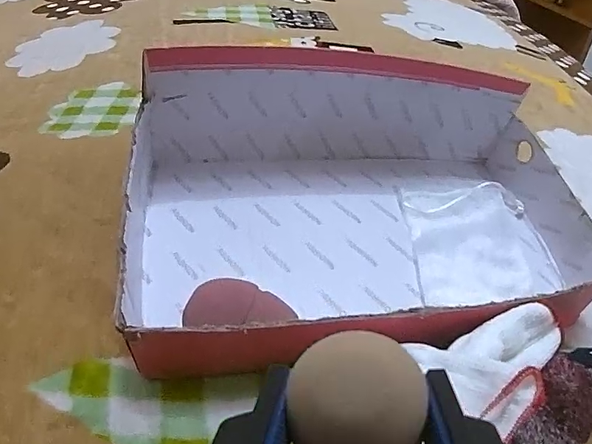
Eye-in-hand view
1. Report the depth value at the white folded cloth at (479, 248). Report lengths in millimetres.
297 millimetres
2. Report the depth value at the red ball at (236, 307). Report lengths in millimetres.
198 millimetres
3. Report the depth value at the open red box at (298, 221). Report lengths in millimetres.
285 millimetres
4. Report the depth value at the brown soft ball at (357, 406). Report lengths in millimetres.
95 millimetres
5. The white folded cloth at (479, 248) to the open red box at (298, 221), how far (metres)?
0.122 metres
